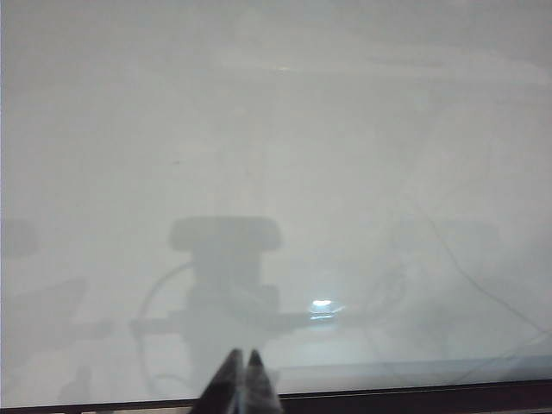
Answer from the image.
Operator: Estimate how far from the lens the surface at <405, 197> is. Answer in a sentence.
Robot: The distance from the camera to the surface at <405, 197> is 29.7 cm.
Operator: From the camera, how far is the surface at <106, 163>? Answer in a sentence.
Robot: In this image, the depth of the surface at <106, 163> is roughly 27.5 cm.
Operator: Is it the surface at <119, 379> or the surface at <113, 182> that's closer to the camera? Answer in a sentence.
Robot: Of the surface at <119, 379> and the surface at <113, 182>, the shallower in depth is the surface at <113, 182>.
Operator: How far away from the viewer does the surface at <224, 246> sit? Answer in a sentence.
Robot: The distance from the camera to the surface at <224, 246> is 29.5 cm.
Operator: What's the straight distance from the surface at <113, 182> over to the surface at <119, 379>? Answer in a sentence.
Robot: The segment joining the surface at <113, 182> and the surface at <119, 379> has a length of 17.5 cm.
